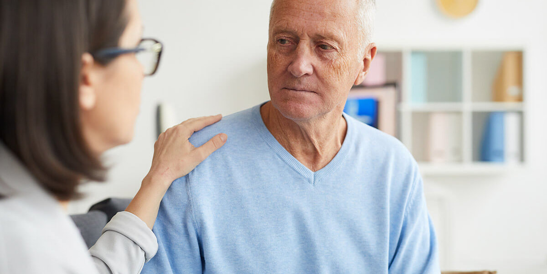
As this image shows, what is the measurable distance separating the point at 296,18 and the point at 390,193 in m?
0.54

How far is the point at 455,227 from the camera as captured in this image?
3.59 meters

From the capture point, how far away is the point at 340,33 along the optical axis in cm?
105

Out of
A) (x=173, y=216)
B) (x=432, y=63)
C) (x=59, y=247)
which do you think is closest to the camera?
(x=59, y=247)

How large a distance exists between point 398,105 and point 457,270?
145 cm

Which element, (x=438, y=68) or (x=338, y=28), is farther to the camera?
(x=438, y=68)

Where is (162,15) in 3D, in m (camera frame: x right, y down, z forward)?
(-0.87, -0.94, 3.42)

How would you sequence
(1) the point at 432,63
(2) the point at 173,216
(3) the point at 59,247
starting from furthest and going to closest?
(1) the point at 432,63 → (2) the point at 173,216 → (3) the point at 59,247

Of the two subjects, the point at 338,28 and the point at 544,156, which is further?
the point at 544,156

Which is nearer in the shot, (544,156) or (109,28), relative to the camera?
(109,28)

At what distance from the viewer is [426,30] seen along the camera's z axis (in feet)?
11.3

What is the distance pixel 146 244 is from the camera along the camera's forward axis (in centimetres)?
93

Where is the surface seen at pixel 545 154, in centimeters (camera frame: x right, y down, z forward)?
(216, 14, 350)

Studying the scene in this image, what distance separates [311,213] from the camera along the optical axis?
112 cm

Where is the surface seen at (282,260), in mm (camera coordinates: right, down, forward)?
(23, 305, 1085)

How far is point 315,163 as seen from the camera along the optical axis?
1.17 m

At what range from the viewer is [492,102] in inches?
125

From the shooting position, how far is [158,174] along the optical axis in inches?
39.4

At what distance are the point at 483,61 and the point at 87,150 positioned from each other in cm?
315

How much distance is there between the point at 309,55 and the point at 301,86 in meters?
0.07

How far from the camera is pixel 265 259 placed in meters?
1.08

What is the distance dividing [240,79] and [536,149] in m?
2.42

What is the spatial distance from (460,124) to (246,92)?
1.60m
